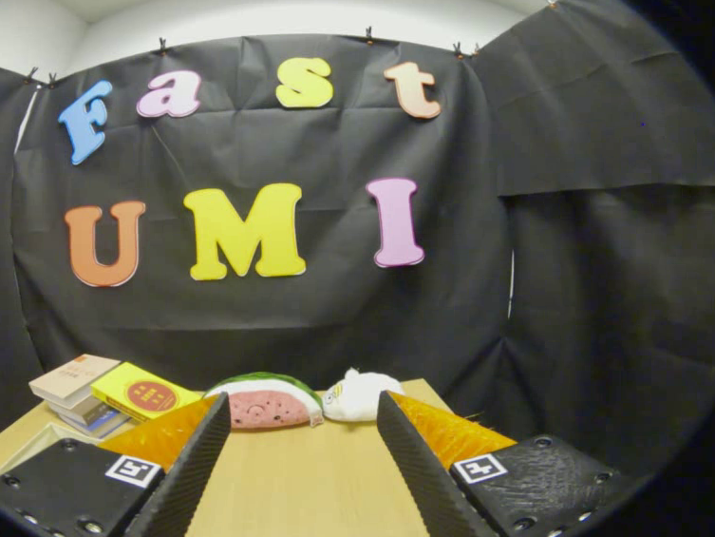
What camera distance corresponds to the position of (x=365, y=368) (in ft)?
3.157

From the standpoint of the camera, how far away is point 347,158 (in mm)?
883

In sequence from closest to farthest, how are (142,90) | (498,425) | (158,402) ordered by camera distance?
(158,402) < (142,90) < (498,425)

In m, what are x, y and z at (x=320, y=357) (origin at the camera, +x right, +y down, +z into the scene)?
(-0.109, 0.322, 0.921)

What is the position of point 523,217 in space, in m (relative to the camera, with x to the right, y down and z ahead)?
(0.582, -0.194, 0.930)

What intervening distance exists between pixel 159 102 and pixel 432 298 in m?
1.209

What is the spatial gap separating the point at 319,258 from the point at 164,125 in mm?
727

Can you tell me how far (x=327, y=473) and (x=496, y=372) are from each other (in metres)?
0.836

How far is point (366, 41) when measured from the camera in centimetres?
85.0

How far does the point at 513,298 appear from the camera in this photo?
3.290ft

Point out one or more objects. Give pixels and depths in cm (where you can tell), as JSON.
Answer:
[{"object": "white plush", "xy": [358, 394], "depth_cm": 64.0}, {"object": "yellow book", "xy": [140, 393], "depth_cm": 54.7}, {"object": "watermelon-slice plush", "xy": [269, 404], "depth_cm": 59.9}, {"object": "wooden table", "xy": [303, 494]}]

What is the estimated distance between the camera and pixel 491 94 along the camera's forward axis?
89.0 cm

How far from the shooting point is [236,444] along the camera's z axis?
542 mm

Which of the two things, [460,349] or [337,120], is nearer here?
[337,120]

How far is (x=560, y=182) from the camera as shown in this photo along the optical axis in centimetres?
71.8

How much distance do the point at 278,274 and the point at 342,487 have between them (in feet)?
2.226

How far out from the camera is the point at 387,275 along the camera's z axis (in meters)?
0.945

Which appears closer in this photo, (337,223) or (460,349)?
(337,223)
